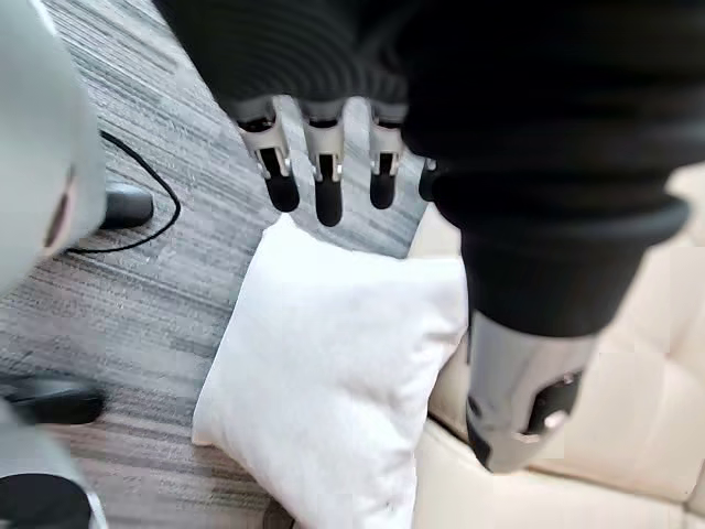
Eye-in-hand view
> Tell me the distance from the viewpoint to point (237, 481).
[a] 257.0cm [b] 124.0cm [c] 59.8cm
[c] 59.8cm
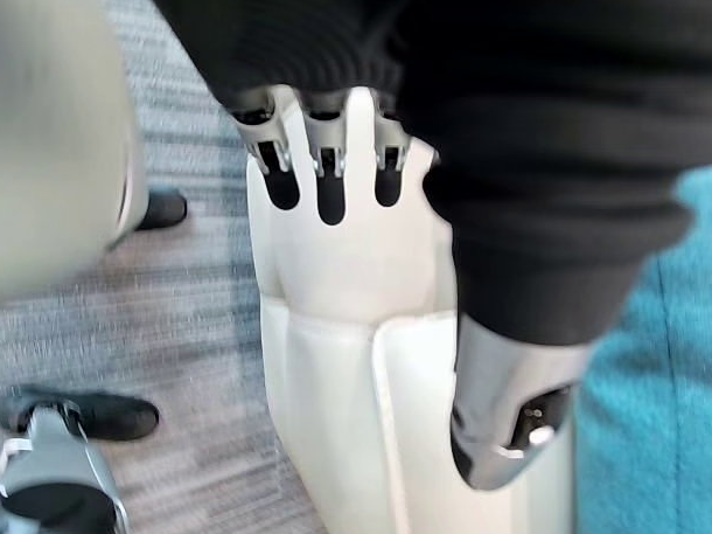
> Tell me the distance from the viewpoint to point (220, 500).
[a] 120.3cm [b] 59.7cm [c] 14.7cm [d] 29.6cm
[b] 59.7cm
